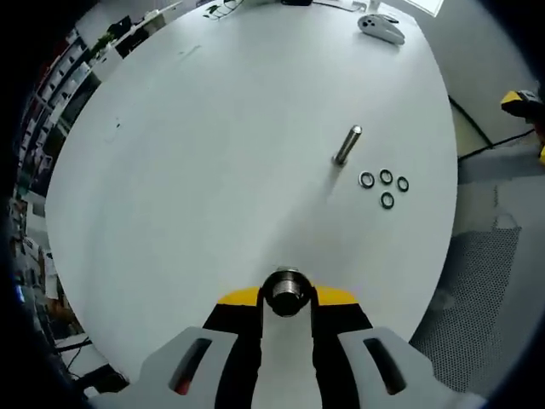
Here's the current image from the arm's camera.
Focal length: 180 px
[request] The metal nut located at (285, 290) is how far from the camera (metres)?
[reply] 0.095m
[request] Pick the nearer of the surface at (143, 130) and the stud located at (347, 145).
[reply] the stud located at (347, 145)
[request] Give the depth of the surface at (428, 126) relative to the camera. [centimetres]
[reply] 19.9cm
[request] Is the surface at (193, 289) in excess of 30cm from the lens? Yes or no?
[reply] no
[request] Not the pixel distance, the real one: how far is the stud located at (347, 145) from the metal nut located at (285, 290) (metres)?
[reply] 0.129m
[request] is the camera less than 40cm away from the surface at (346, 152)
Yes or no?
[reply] yes
